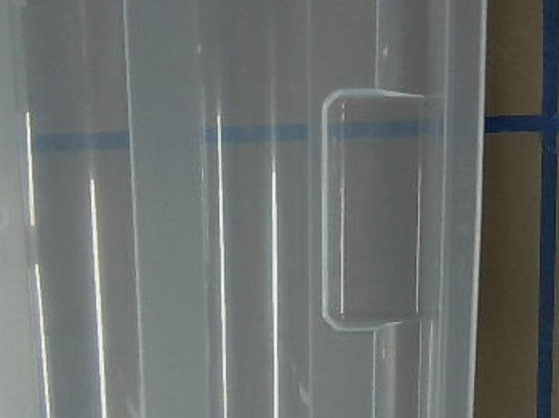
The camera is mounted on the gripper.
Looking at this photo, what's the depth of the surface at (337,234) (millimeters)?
Somewhere near 453 millimeters.
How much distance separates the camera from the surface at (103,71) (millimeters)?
Roughly 437 millimeters from the viewpoint.
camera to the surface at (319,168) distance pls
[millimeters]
Maybe 448 millimeters.
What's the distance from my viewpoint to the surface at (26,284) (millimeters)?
Close to 451 millimeters.
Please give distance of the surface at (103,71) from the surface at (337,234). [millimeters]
I'd say 165 millimeters.
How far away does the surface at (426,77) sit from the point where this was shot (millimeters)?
I'd estimate 442 millimeters.
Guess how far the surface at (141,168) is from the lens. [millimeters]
It's roughly 445 millimeters from the lens.
